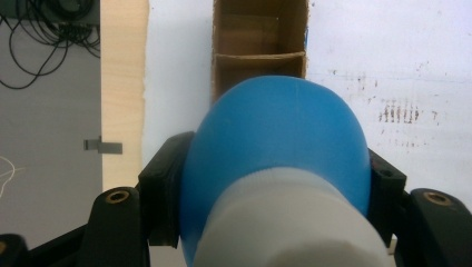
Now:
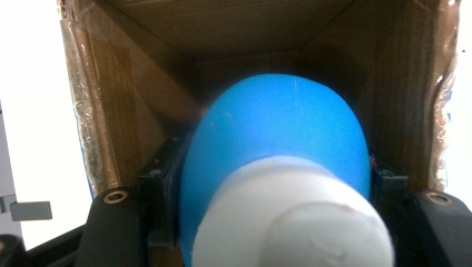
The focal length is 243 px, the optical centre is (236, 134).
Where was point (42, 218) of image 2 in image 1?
[117, 153]
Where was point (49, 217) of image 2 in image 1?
[121, 153]
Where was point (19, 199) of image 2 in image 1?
[103, 140]
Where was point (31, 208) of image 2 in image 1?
[110, 146]
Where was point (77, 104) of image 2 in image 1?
[211, 86]
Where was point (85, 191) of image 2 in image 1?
[145, 138]
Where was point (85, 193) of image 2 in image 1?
[145, 139]
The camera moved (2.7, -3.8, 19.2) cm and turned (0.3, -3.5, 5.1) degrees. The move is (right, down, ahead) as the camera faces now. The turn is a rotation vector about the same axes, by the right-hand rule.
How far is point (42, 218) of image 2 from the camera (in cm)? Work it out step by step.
Same point in image 1: (117, 153)
Lens distortion: small
Without the rotation = (117, 153) rotated by (-0.3, 3.5, -5.1) degrees = (137, 163)
Shift in x = 137 - 42 = 95 px
Pixels from centre = 137 - 236 = -99 px
Depth = (focal length * move right - pixels from centre * move ahead) / shift = (243 * 2.7 - (-99) * 19.2) / 95 = (656.1 - (-1900.8)) / 95 = 2556.9 / 95 = 26.9 cm
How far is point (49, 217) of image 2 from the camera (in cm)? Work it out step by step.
Same point in image 1: (121, 153)
Lens distortion: small
Without the rotation = (121, 153) rotated by (-0.3, 3.5, -5.1) degrees = (141, 163)
Shift in x = 141 - 49 = 92 px
Pixels from centre = 141 - 236 = -95 px
Depth = (focal length * move right - pixels from centre * move ahead) / shift = (243 * 2.7 - (-95) * 19.2) / 92 = (656.1 - (-1824)) / 92 = 2480.1 / 92 = 27.0 cm
